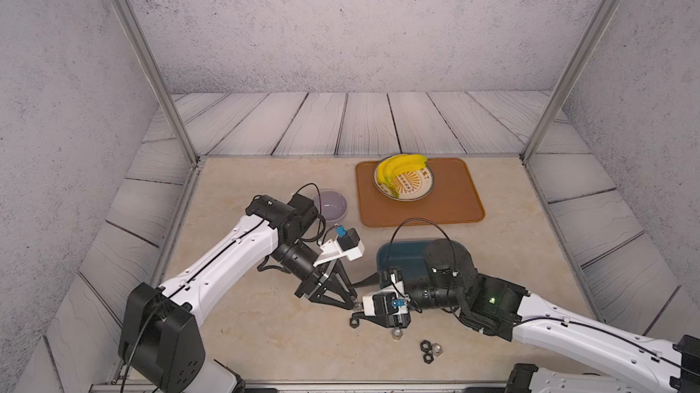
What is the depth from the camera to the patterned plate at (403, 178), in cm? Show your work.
Actual size ≈ 15.9 cm
Opposite edges: (403, 154), (403, 202)
Apparent size = 202 - 154 = 48 px
Focal length ≈ 350 px
Distance = focal length * actual size / apparent size = 350 * 15.9 / 48 = 115.9 cm
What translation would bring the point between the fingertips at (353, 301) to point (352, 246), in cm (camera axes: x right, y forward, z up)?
-0.4, -4.0, 11.1
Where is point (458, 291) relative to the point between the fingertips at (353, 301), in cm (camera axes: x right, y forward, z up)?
15.7, -11.1, 5.3
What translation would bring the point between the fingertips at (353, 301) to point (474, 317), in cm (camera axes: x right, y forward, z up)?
18.0, -11.9, 1.7
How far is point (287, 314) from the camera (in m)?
0.89
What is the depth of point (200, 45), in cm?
96.1
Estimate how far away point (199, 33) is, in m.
0.94
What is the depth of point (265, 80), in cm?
105.2
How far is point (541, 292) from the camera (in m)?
0.92
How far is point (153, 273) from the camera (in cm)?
100.3
